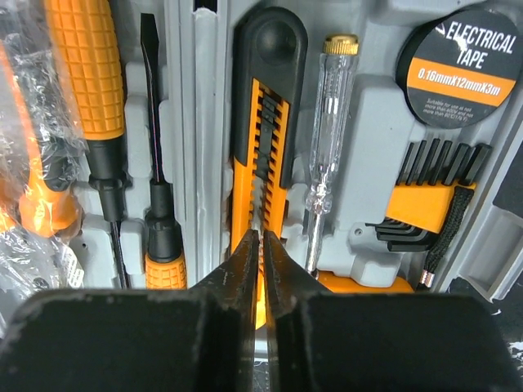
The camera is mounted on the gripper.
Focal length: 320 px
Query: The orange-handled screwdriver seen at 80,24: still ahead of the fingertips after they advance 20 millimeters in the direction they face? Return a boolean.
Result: True
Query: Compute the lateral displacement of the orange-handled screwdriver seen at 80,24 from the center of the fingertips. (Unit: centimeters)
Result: Left: 6.2 centimeters
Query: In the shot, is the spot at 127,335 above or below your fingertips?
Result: Below
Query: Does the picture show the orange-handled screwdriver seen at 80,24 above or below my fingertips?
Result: Above
